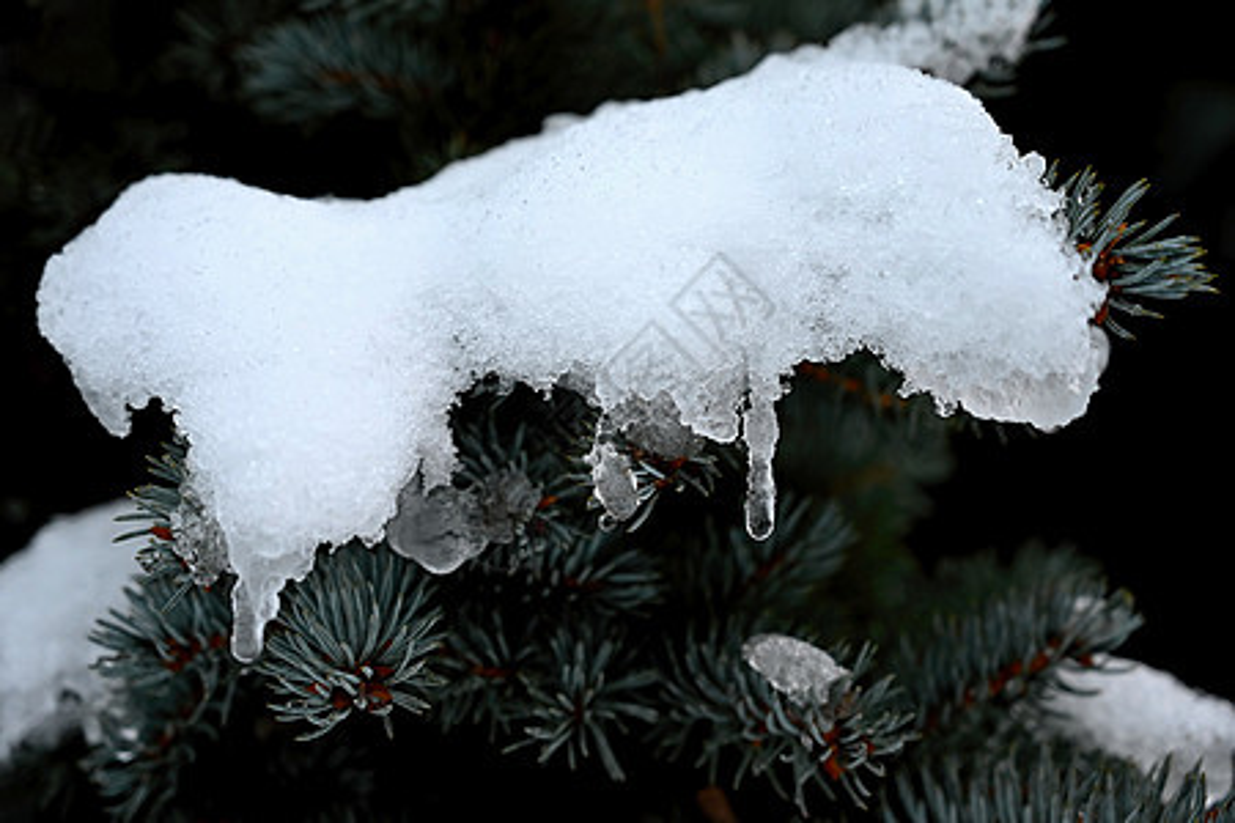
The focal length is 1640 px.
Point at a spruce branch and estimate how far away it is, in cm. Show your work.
Location: (780, 725)
Opposite edges: (665, 703), (901, 747)
Apparent span = √((901 - 665)² + (747 - 703)²) = 240 px
True span ≈ 5.9 cm
Depth = focal length · true span / apparent span = 1640 · 5.9 / 240 = 40.3 cm
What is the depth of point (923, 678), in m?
0.449
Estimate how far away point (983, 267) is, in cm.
32.3
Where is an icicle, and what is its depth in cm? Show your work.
Location: (761, 464)
Opposite edges: (761, 396), (761, 539)
Apparent span = 539 - 396 = 143 px
True span ≈ 3.0 cm
Depth = focal length · true span / apparent span = 1640 · 3.0 / 143 = 34.4 cm
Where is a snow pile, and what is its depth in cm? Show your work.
Location: (574, 294)
Opposite edges: (72, 368), (1052, 220)
Apparent span = √((1052 - 72)² + (368 - 220)²) = 991 px
True span ≈ 21.0 cm
Depth = focal length · true span / apparent span = 1640 · 21.0 / 991 = 34.8 cm
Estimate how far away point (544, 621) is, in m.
0.419
